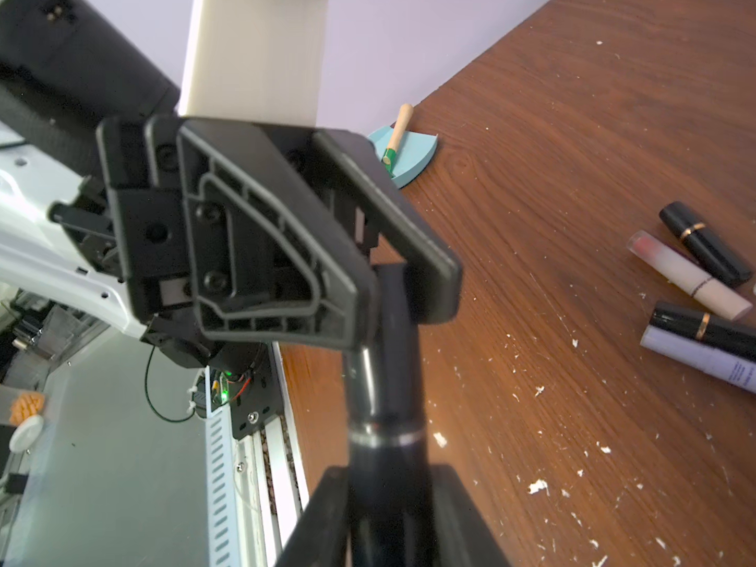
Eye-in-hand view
If grasping right here misses the lilac lipstick at (720, 365), was the gripper too far to the right or left in the camera view?
left
Looking at this photo's reflection in a mirror, which side of the picture is the peach lipstick at (690, 276) on, right or left?
left
